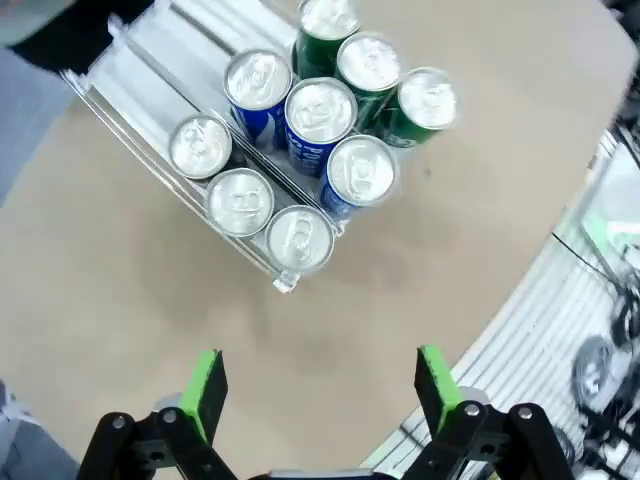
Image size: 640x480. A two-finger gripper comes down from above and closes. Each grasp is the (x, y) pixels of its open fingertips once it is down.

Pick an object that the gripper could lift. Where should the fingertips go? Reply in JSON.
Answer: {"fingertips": [[273, 202], [323, 276]]}

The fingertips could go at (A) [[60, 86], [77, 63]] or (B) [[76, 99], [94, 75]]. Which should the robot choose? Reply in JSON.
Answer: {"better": "A", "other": "misses"}

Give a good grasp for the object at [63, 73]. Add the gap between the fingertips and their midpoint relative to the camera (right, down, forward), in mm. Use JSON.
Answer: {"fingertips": [[61, 88], [80, 65]], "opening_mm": 38, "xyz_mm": [-322, -212, 346]}

